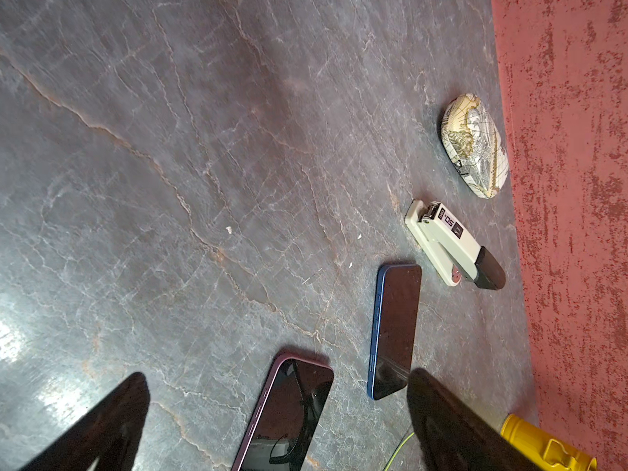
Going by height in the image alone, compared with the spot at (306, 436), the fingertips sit higher.
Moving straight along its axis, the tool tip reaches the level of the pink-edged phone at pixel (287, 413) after 7.9 centimeters.
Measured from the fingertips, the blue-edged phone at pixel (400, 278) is 24.9 centimeters away.
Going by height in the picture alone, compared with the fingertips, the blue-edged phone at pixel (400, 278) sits higher.
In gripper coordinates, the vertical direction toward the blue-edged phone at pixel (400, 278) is down.
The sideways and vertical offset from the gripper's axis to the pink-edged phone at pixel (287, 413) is 0.8 centimeters right and 15.0 centimeters down.
